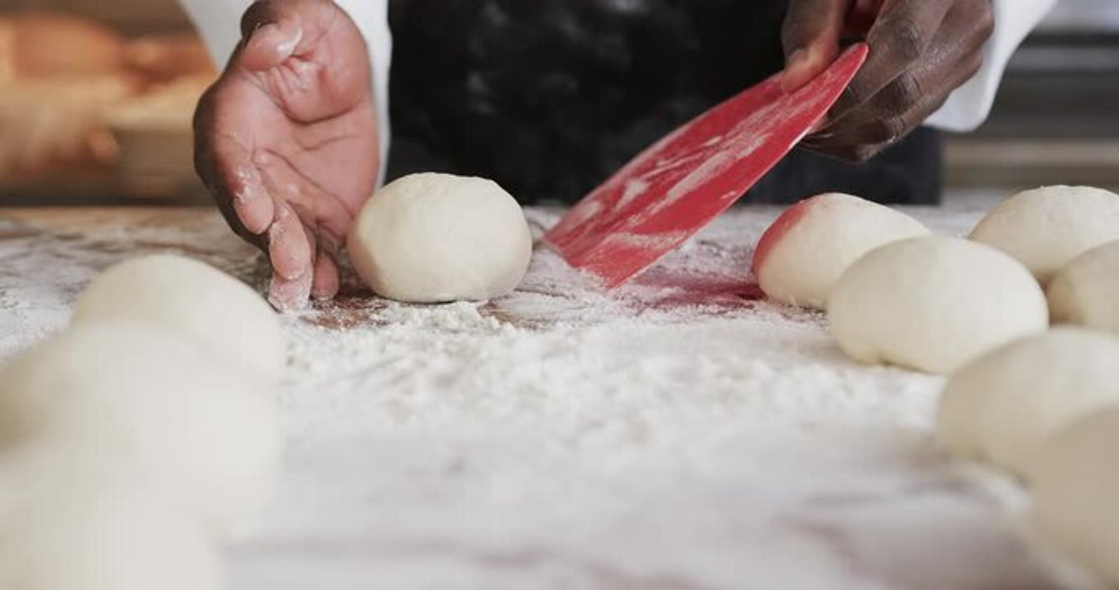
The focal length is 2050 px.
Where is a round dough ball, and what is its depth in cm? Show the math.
Location: (934, 304)
Endpoints: (828, 312), (1044, 295)
Apparent span = √((1044 - 828)² + (312 - 295)²) = 217 px
Real span ≈ 8.6 cm
Depth = focal length · real span / apparent span = 2050 · 8.6 / 217 = 81.2 cm
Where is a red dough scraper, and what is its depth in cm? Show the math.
Location: (695, 176)
Endpoints: (567, 261), (865, 54)
Apparent span = √((865 - 567)² + (261 - 54)²) = 363 px
Real span ≈ 16.8 cm
Depth = focal length · real span / apparent span = 2050 · 16.8 / 363 = 94.9 cm
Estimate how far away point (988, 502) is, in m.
0.718
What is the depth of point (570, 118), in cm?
117.2
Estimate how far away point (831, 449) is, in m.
0.759
